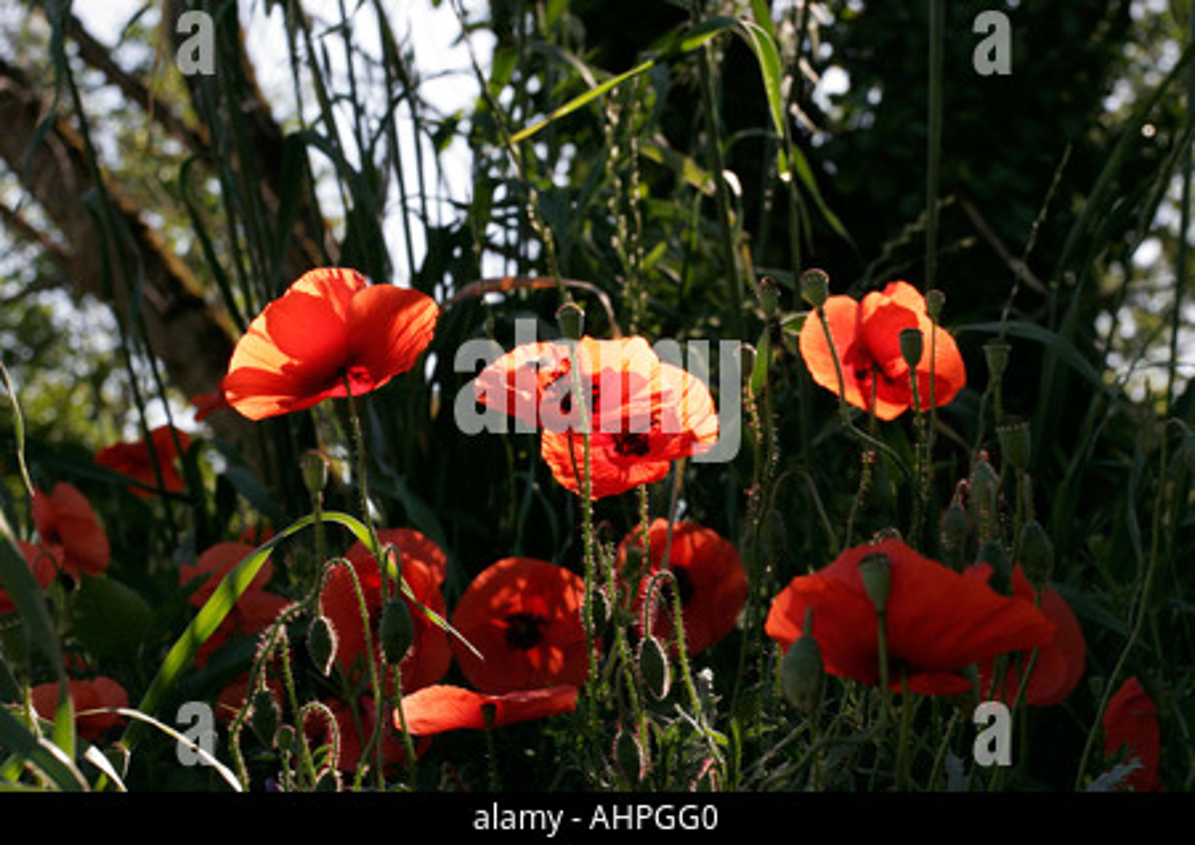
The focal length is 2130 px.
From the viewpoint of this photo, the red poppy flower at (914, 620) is 54 cm away.
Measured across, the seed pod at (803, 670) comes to 1 cm.
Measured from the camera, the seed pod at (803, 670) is 52 cm away.
